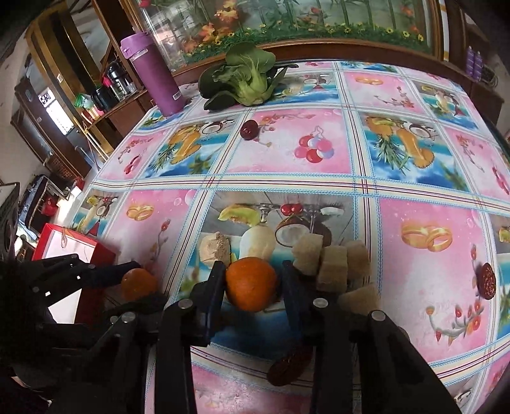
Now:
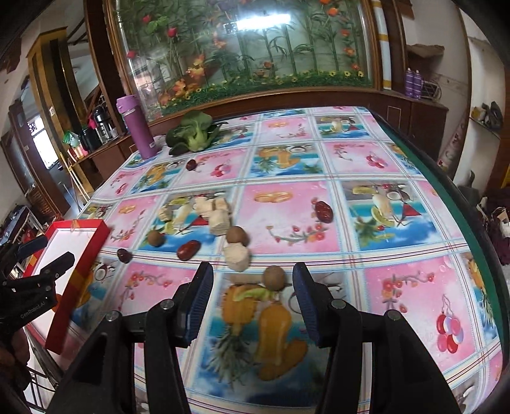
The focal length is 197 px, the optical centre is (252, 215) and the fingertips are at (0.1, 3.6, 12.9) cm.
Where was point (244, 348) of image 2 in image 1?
out of view
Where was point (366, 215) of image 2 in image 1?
[508, 283]
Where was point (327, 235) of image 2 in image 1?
[481, 320]
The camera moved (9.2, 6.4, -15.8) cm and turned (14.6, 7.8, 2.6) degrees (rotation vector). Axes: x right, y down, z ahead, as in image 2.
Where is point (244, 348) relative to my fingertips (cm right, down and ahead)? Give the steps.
In image 1: out of view, so can't triangulate
Depth ≈ 13.7 cm
Right of the camera ≈ -0.7 cm
Down from the camera ≈ 11.1 cm
From the fingertips = (right, down, depth) - fingertips = (-0.7, 11.1, 13.7) - (0.1, 3.6, 12.9) = (-0.8, 7.5, 0.8) cm
Between the fingers? no
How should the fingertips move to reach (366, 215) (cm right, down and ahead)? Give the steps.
In image 1: (508, 283)
Lens distortion: too large to triangulate
Depth ≈ 21.4 cm
Right of the camera ≈ 14.0 cm
Down from the camera ≈ 0.0 cm
From the fingertips = (right, down, depth) - fingertips = (14.0, 0.0, 21.4) - (0.1, 3.6, 12.9) = (13.9, -3.6, 8.5) cm
Between the fingers? no
